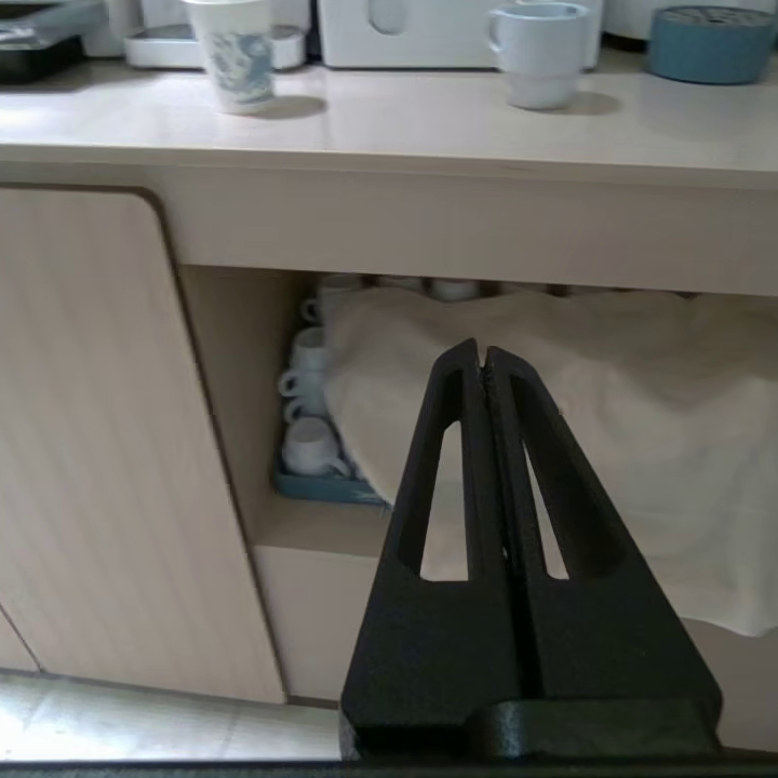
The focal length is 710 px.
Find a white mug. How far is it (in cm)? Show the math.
Pixel: (533, 55)
Endpoints: (494, 55), (584, 55)
Size in the image = 584 - 494 = 90 px
Physical size: about 7.6 cm
Depth = focal length * physical size / size in the image = 710 * 7.6 / 90 = 60.0 cm
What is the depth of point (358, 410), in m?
0.853
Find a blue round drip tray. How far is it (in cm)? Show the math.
Pixel: (706, 42)
Endpoints: (649, 43), (774, 48)
Size in the image = sqrt((774 - 649)^2 + (48 - 43)^2) = 125 px
Physical size: about 11.6 cm
Depth = focal length * physical size / size in the image = 710 * 11.6 / 125 = 65.9 cm
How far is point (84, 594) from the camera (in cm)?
96.7
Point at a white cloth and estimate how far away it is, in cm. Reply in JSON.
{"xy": [700, 431], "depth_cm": 78.2}
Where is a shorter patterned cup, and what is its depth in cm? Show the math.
Pixel: (235, 55)
Endpoints: (202, 57), (273, 55)
Size in the image = sqrt((273 - 202)^2 + (57 - 55)^2) = 71 px
Physical size: about 5.8 cm
Depth = focal length * physical size / size in the image = 710 * 5.8 / 71 = 58.0 cm
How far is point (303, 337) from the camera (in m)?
0.917
